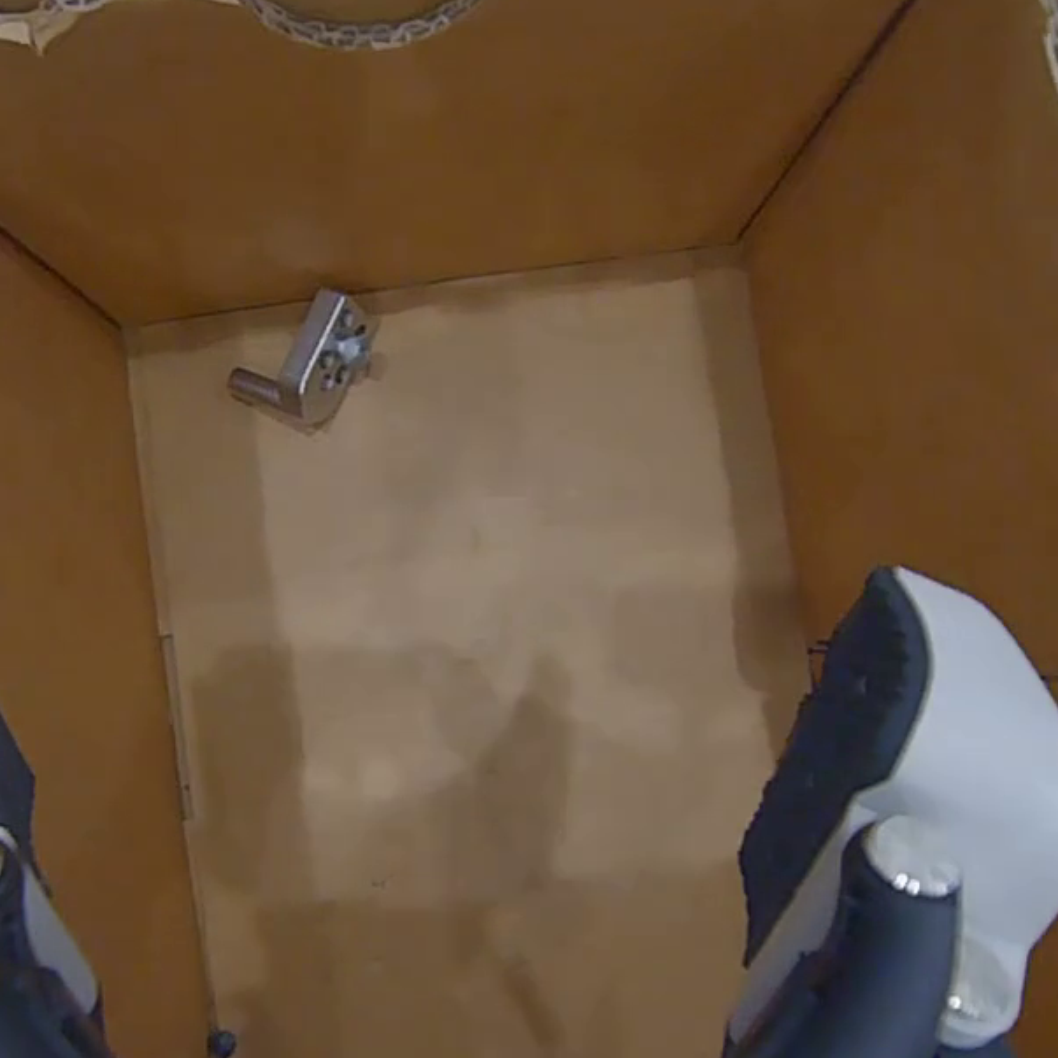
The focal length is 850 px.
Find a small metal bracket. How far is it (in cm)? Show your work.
Position in the image: (334, 346)
Opposite edges: (266, 410), (362, 313)
Size in pixels = sqrt((362 - 266)^2 + (410 - 313)^2) = 136 px
Physical size ≈ 4.5 cm
Depth = focal length * physical size / size in pixels = 850 * 4.5 / 136 = 28.1 cm
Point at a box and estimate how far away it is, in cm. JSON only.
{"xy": [800, 172], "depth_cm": 22.9}
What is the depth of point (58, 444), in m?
0.232
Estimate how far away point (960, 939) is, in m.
0.071
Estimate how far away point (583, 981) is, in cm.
28.2
